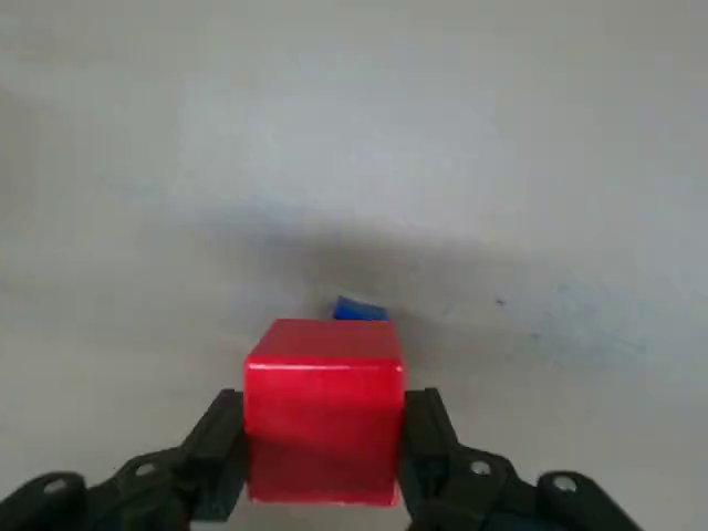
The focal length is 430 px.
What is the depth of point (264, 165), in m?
0.251
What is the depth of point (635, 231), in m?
0.257
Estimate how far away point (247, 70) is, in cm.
24.4
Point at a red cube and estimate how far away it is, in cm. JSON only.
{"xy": [323, 381], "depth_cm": 12.1}
